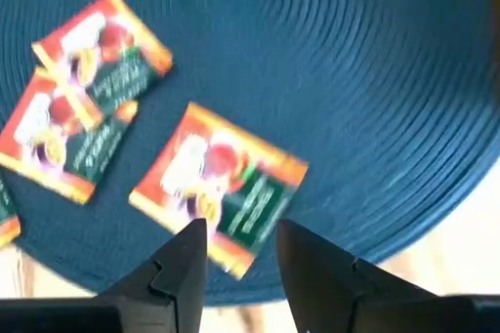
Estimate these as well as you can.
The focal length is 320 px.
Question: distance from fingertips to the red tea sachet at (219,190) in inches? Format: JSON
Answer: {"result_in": 2.5}

